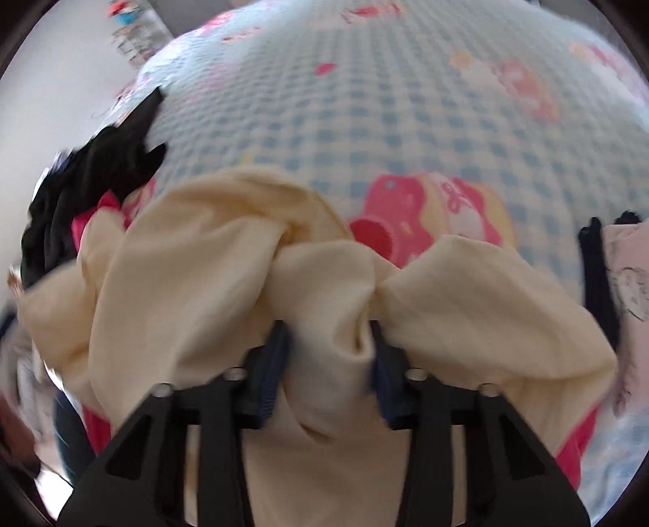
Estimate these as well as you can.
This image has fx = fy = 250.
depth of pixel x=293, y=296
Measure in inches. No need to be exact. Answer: 5 in
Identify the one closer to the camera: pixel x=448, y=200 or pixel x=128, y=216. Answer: Pixel x=448, y=200
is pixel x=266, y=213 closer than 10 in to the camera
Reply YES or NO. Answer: YES
